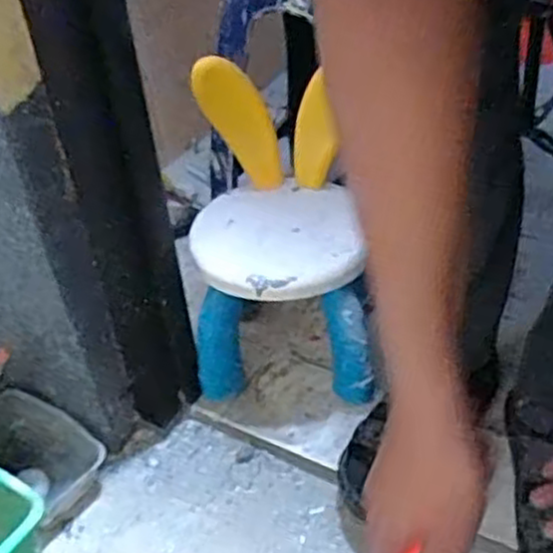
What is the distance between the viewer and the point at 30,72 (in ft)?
2.195

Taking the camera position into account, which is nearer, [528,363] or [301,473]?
[528,363]

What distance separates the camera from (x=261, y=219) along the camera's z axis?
3.103 ft

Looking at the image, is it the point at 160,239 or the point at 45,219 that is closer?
the point at 45,219

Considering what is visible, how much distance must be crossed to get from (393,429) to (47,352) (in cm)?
54.2

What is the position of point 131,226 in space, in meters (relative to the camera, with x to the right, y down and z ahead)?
(-0.153, -0.053, 0.791)

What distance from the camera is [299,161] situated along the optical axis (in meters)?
0.958

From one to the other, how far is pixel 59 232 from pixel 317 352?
1.387 ft

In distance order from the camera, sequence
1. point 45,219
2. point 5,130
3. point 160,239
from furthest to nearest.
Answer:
point 160,239, point 45,219, point 5,130

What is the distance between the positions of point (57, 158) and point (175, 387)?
35.6 cm

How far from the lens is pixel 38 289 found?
808 mm

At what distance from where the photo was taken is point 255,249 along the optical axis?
89.2cm

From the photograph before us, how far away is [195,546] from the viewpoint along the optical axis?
2.824ft

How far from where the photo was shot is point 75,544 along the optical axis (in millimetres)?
874

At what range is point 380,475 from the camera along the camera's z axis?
0.479m

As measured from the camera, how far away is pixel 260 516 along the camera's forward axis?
885 mm

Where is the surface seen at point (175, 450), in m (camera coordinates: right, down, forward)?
(-0.127, 0.219, 0.957)

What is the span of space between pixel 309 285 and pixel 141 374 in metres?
0.239

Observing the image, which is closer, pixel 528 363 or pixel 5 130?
pixel 5 130

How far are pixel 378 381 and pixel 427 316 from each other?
0.525 m

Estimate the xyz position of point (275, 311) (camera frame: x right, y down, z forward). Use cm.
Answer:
(-0.1, 5.2, 113.4)

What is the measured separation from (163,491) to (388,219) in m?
0.597

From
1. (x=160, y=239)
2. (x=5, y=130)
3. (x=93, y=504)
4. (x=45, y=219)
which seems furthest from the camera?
(x=93, y=504)
